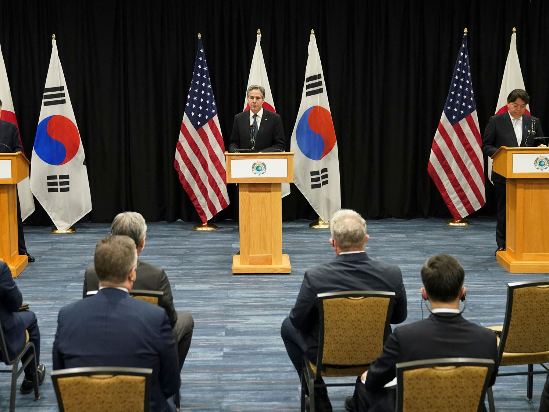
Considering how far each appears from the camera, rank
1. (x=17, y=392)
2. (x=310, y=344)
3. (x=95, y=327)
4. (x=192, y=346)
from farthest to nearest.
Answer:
(x=192, y=346), (x=17, y=392), (x=310, y=344), (x=95, y=327)

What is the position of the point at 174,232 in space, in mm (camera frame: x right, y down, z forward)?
(-1259, 331, 8438)

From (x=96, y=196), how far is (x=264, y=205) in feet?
12.3

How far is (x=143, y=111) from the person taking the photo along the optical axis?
8.91 m

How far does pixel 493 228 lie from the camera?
8461 mm

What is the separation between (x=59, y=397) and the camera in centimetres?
219

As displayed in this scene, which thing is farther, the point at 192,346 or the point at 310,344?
the point at 192,346

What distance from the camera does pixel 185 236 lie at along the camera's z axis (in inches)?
322

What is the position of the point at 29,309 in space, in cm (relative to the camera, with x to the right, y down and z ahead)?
(-193, 81, 525)

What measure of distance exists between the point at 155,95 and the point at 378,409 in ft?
22.7

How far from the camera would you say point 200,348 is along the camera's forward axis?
4476mm

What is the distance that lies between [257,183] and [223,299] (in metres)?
1.16

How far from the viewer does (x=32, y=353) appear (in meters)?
3.65

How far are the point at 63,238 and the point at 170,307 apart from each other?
5.40 m

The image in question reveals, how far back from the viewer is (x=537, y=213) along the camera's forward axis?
615 centimetres

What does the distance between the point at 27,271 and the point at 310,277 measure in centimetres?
421

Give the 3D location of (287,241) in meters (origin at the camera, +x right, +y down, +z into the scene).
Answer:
(0.15, 0.41, 7.84)

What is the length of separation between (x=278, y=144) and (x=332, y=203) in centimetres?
215

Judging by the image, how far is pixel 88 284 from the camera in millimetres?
3101

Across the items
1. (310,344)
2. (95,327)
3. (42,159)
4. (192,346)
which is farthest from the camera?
(42,159)

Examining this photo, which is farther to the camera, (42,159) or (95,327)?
(42,159)

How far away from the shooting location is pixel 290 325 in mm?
3516

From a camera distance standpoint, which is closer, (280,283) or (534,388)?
(534,388)
